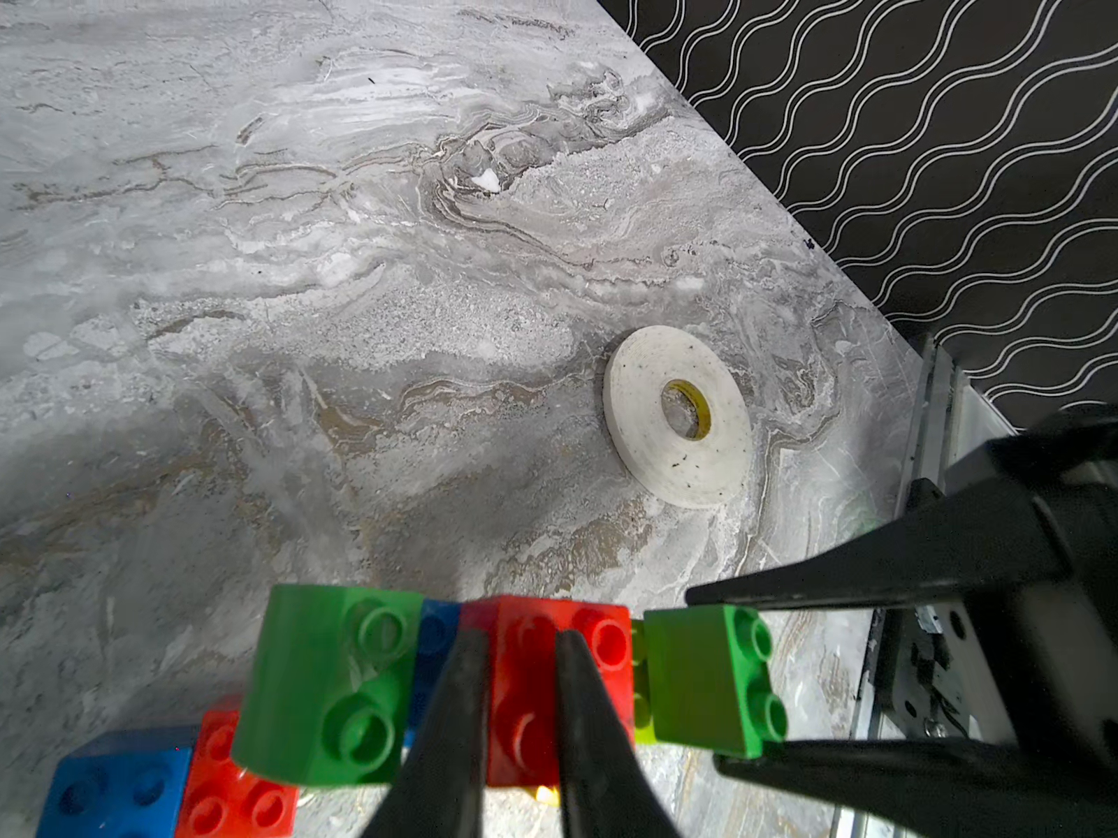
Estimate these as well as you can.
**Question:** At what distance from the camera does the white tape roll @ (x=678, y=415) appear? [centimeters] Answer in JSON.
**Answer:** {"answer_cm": 32.4}

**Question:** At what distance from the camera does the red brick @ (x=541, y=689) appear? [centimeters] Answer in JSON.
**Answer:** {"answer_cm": 9.0}

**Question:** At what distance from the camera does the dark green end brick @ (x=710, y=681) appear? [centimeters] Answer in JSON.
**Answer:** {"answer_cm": 12.2}

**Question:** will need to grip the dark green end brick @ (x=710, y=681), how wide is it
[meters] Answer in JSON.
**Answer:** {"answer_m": 0.031}

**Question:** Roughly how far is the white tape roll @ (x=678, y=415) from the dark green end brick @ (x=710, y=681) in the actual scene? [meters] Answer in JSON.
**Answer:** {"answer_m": 0.217}

